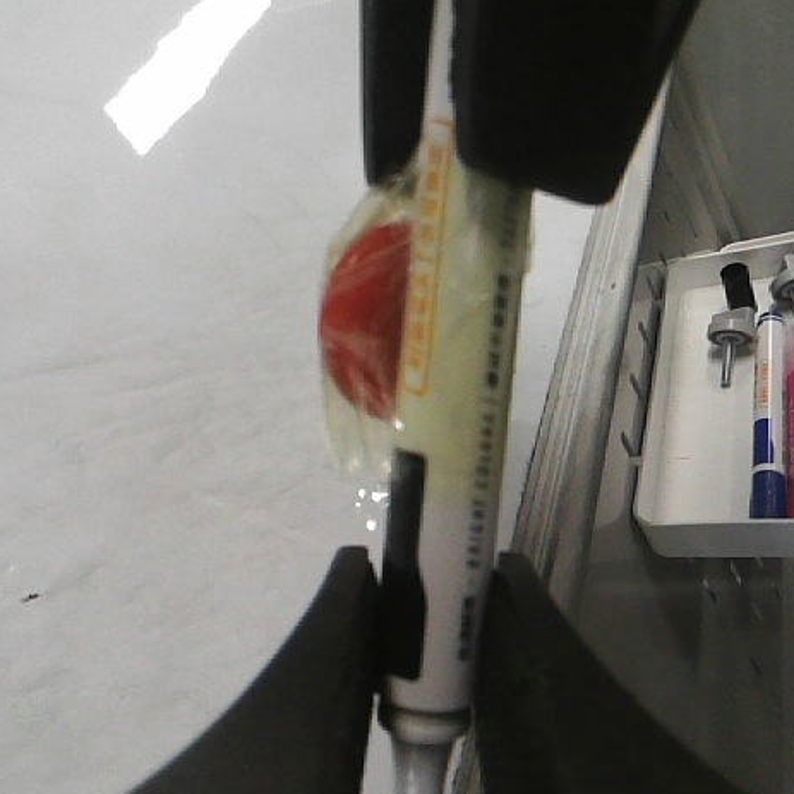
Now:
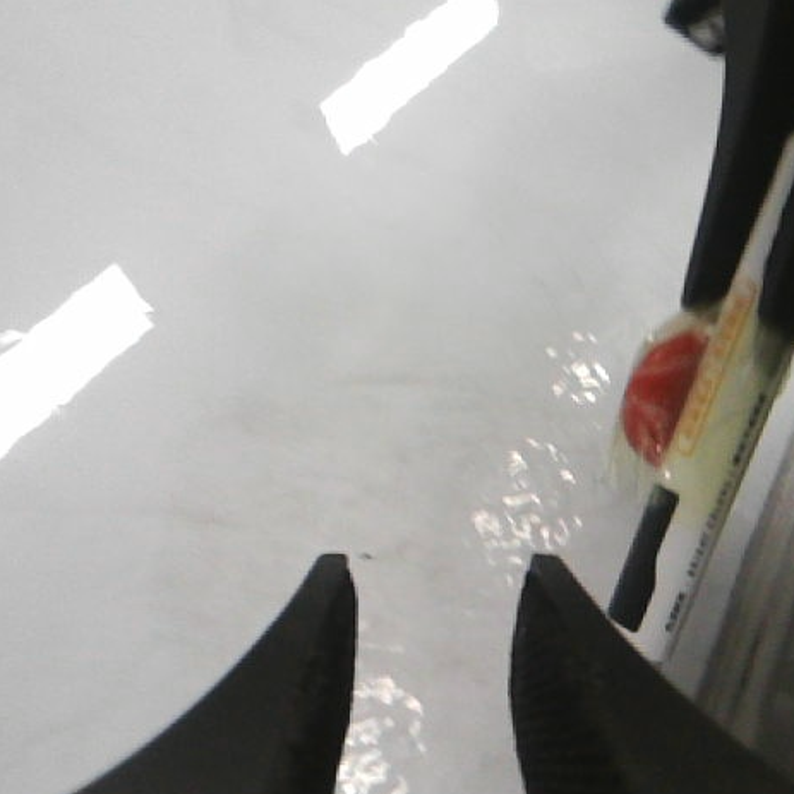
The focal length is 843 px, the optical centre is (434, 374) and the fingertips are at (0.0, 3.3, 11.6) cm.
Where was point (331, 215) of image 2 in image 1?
out of view
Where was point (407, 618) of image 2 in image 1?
[98, 662]
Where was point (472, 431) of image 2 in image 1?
[176, 405]
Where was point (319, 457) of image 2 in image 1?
out of view
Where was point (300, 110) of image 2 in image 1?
out of view
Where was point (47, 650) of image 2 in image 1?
out of view
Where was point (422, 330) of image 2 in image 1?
[100, 298]
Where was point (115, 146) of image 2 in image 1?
out of view
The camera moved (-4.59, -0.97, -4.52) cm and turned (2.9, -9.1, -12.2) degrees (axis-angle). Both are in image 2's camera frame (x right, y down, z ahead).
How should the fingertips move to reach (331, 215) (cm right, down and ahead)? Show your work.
Same point in image 1: out of view, so can't triangulate
Depth by eye: about 30.7 cm
Right of the camera = (x - centre x) * depth / focal length = (331 - 434) * 30.7 / 843 = -3.8 cm
Down from the camera = (y - centre y) * depth / focal length = (215 - 374) * 30.7 / 843 = -5.8 cm
Offset = (right, down, depth) - fingertips = (-3.8, -5.8, 30.7) - (0.0, 3.3, 11.6) = (-3.8, -9.1, 19.1) cm
Between the fingers? no
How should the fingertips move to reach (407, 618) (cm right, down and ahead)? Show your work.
Same point in image 1: (98, 662)
Lens distortion: small
With the camera's turn undone = (98, 662) rotated by (-2.9, 9.1, 12.2) degrees = (186, 632)
Disparity in x = 186 - 407 = -221 px
Pixels from centre = 186 - 434 = -248 px
Depth = (focal length * move right - pixels from centre * move ahead) / disparity = (843 * (-4.59) - (-248) * (-4.52)) / (-221) = (-3869.37 - 1120.96) / (-221) = -4990.33 / (-221) = 22.6 cm
Right of the camera = (x - centre x) * depth / focal length = (407 - 434) * 22.6 / 843 = -0.7 cm
Down from the camera = (y - centre y) * depth / focal length = (618 - 374) * 22.6 / 843 = 6.5 cm
Offset = (right, down, depth) - fingertips = (-0.7, 6.5, 22.6) - (0.0, 3.3, 11.6) = (-0.7, 3.2, 11.0) cm
Between the fingers? no
